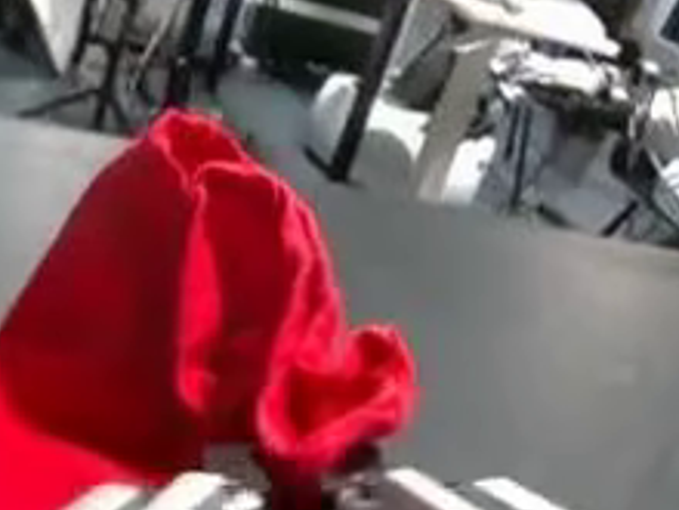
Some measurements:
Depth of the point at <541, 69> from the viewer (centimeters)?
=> 225.7 centimeters
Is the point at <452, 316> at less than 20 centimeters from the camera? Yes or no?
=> No
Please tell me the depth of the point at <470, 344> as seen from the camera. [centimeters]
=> 54.2 centimeters
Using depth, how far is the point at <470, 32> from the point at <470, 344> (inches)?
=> 48.4 inches
